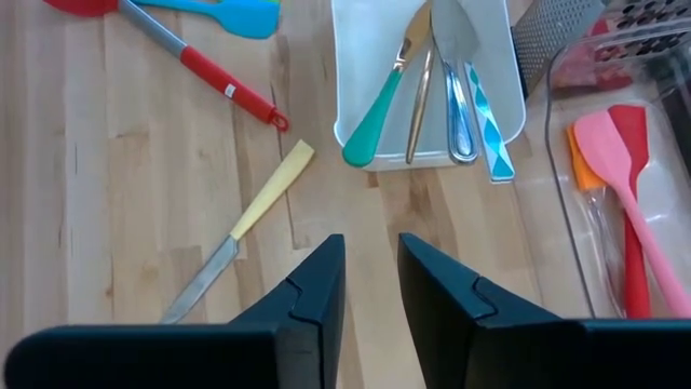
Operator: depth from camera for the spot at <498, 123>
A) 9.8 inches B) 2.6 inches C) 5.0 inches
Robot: A
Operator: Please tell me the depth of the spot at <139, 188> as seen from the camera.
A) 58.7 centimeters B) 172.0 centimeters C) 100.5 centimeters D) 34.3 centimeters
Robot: D
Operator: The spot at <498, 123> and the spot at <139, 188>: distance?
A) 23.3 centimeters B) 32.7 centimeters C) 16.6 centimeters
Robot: B
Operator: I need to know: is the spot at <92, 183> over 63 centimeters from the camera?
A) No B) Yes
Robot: A
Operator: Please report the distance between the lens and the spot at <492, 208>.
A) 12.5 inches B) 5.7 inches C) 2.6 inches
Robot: A
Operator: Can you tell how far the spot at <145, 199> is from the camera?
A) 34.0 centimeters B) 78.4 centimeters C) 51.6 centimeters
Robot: A
